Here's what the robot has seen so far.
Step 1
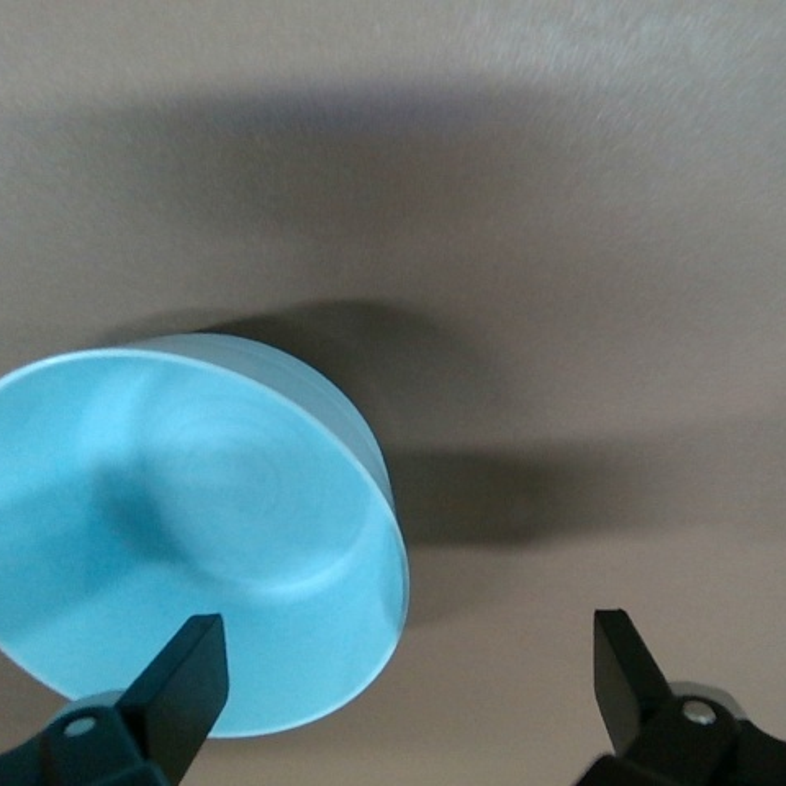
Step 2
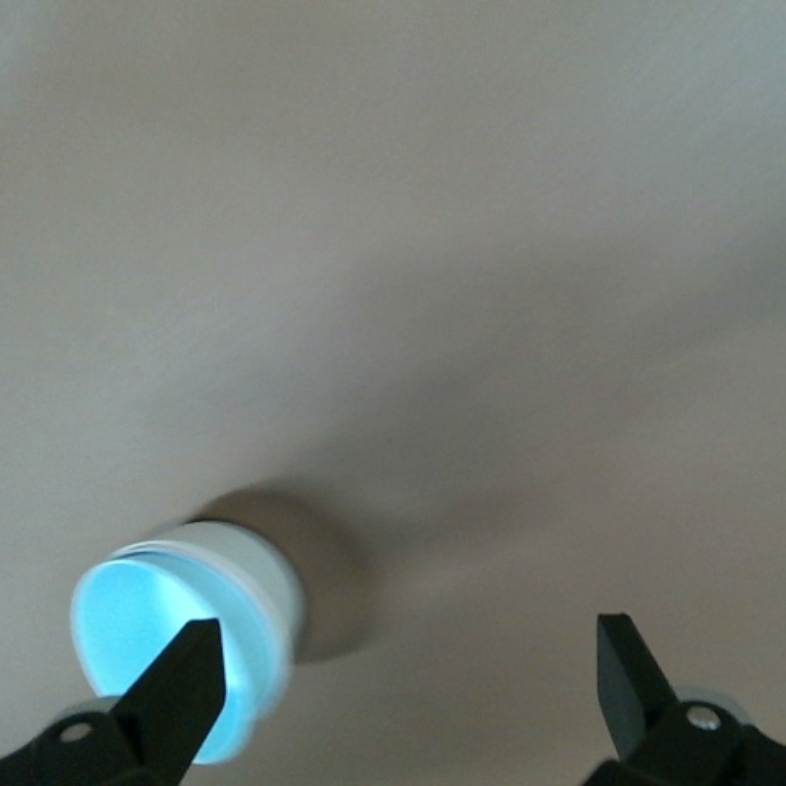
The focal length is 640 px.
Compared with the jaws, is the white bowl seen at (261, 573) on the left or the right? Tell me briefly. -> The white bowl seen at (261, 573) is positioned to the gripper's left.
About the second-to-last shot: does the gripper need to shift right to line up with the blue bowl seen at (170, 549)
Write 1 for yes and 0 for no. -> 0
